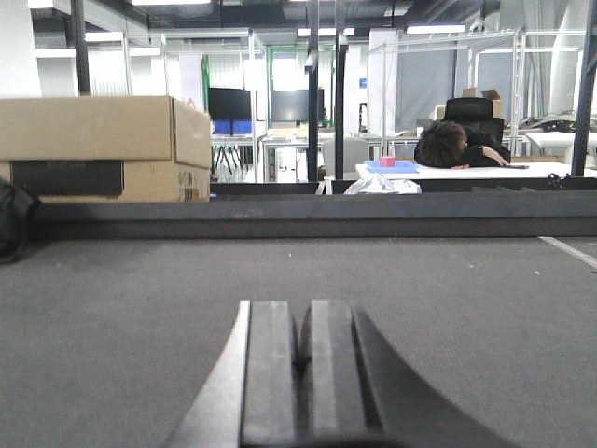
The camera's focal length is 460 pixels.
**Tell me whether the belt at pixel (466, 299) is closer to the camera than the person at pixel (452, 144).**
yes

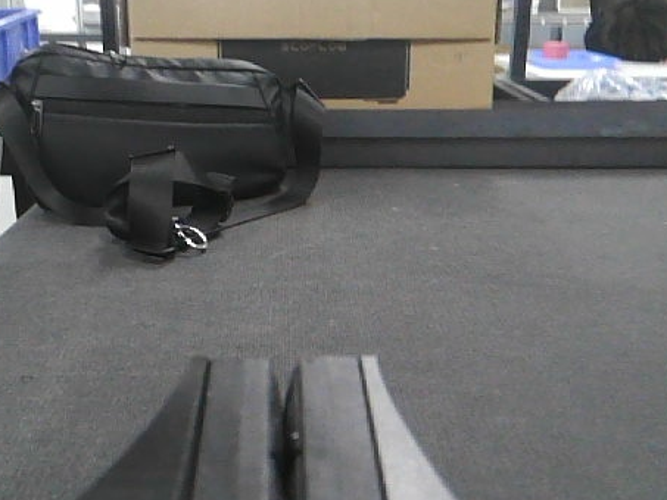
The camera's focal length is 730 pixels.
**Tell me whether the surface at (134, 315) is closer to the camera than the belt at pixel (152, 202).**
yes

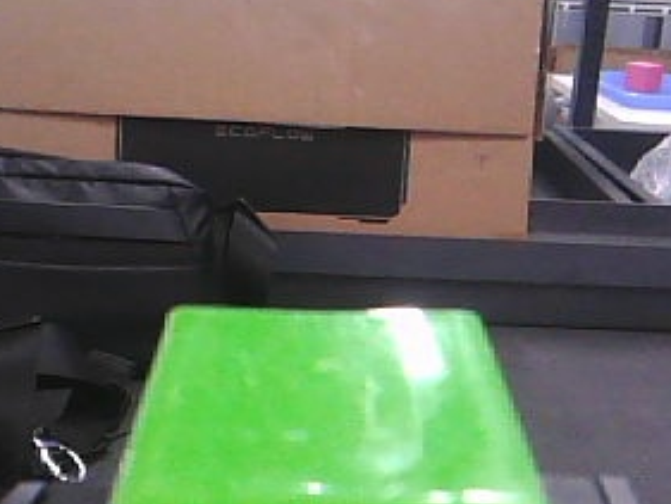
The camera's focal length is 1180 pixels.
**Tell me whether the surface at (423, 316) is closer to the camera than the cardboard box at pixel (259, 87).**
yes

